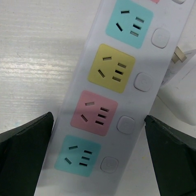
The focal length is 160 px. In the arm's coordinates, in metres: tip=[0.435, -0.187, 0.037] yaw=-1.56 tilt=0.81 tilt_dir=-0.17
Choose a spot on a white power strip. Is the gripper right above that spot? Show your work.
White power strip: at (114, 78)
Where the gripper would land: (98, 118)
Offset right in the image ~ 0.009 m
Offset up in the image ~ 0.036 m
Image right, in the arm's axes = (cos(yaw), sin(yaw)) = (cos(-1.56), sin(-1.56)) = (0.011, -1.000)
Image up, in the arm's axes = (-sin(yaw), cos(yaw)) = (1.000, 0.011)
Move = offset right * image right + offset up * image up = 0.009 * (0.011, -1.000) + 0.036 * (1.000, 0.011) = (0.036, -0.009) m
New position = tip + move = (0.435, -0.187) + (0.036, -0.009) = (0.471, -0.196) m
Length of the move = sqrt(0.036**2 + (-0.009)**2) = 0.037 m
Lined up (within 0.02 m)? 0.037 >= 0.02, so no
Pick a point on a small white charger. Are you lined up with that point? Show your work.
Small white charger: at (191, 96)
Where the gripper would land: (98, 118)
Offset right in the image ~ 0.087 m
Offset up in the image ~ 0.021 m
Image right, in the arm's axes = (cos(yaw), sin(yaw)) = (cos(-1.56), sin(-1.56)) = (0.011, -1.000)
Image up, in the arm's axes = (-sin(yaw), cos(yaw)) = (1.000, 0.011)
Move = offset right * image right + offset up * image up = 0.087 * (0.011, -1.000) + 0.021 * (1.000, 0.011) = (0.022, -0.087) m
New position = tip + move = (0.435, -0.187) + (0.022, -0.087) = (0.457, -0.274) m
Length of the move = sqrt(0.022**2 + (-0.087)**2) = 0.090 m
Lined up (within 0.02 m)? 0.090 >= 0.02, so no
